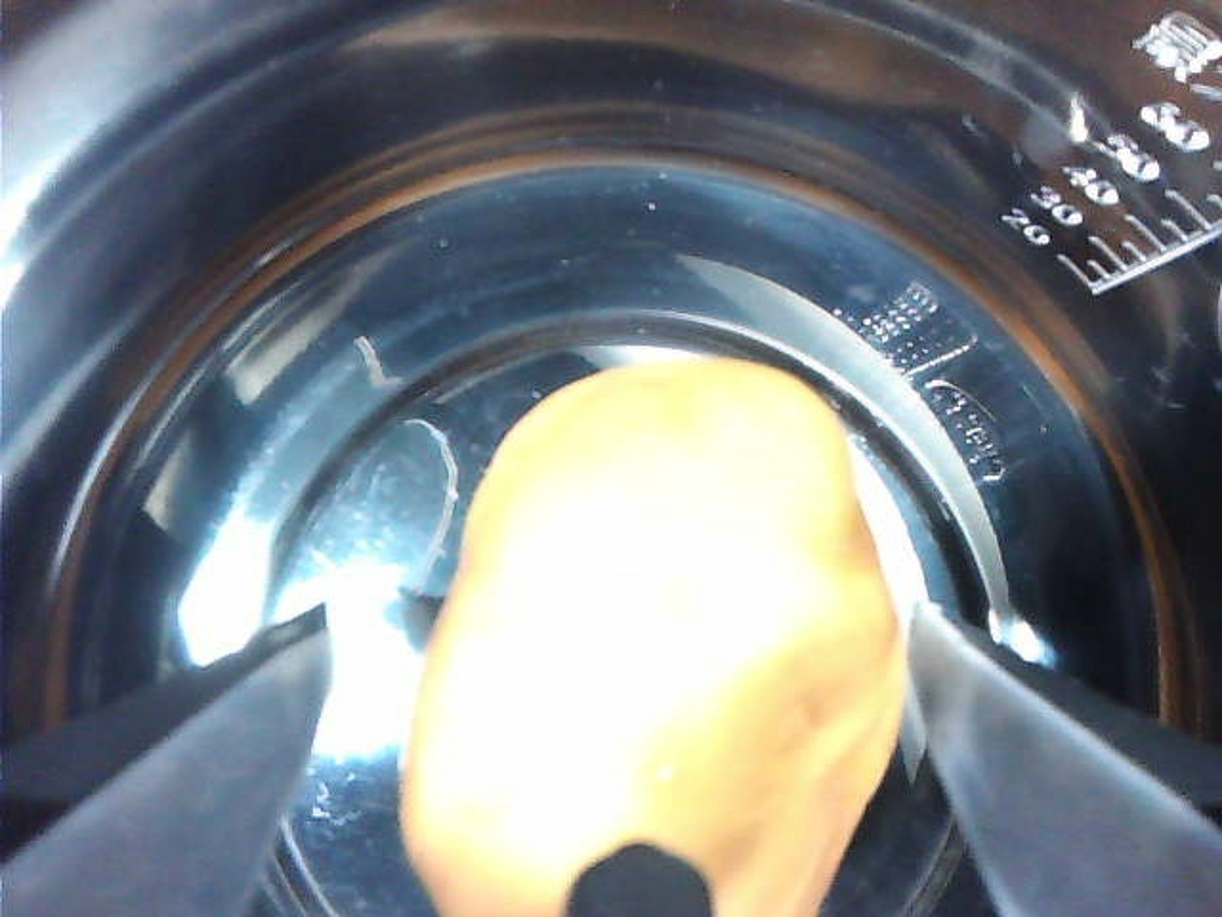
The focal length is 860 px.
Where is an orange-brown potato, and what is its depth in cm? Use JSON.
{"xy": [659, 633], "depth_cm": 9.2}
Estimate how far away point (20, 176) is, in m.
0.10
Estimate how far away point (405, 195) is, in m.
0.14
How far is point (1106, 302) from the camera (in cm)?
12.6
